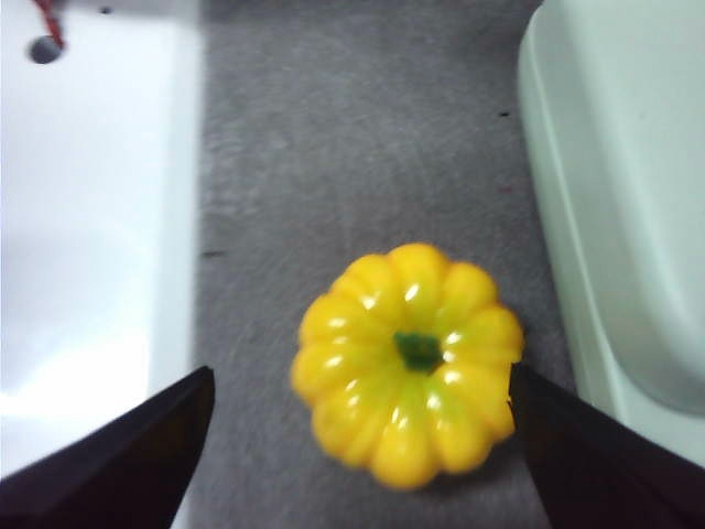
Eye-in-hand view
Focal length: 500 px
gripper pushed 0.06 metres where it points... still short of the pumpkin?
No.
